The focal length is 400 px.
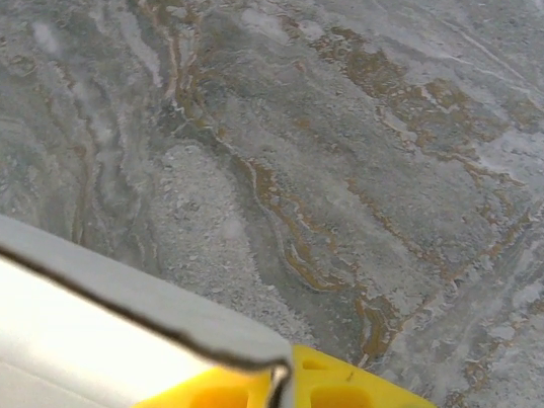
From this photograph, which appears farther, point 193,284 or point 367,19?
point 367,19

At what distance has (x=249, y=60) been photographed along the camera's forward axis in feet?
0.831

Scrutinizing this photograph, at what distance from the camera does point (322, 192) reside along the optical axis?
22.1 centimetres

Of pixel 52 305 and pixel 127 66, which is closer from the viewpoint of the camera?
pixel 52 305

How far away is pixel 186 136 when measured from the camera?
24.4 centimetres

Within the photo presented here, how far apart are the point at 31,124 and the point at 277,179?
0.171m

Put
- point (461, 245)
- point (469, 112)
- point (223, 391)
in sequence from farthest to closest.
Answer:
point (469, 112)
point (461, 245)
point (223, 391)

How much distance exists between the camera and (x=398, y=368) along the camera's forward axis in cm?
19.0

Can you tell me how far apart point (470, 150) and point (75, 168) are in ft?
0.769

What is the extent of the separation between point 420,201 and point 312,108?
8.3 cm

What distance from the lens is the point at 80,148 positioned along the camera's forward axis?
0.253m

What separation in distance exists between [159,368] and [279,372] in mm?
157

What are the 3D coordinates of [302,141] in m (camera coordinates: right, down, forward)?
(0.018, -0.036, 0.232)

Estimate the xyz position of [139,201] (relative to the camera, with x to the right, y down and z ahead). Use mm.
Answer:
(-79, -1, 236)

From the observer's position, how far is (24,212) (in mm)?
245

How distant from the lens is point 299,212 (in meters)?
0.220

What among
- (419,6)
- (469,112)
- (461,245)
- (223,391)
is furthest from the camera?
(419,6)

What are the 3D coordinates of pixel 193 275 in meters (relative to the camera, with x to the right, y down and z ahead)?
(-0.043, 0.040, 0.218)

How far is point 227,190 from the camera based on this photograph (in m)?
0.230

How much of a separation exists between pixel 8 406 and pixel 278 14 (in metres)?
0.281

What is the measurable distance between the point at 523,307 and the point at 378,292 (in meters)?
0.070

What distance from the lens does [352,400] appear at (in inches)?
2.77

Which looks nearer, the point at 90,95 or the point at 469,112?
the point at 469,112
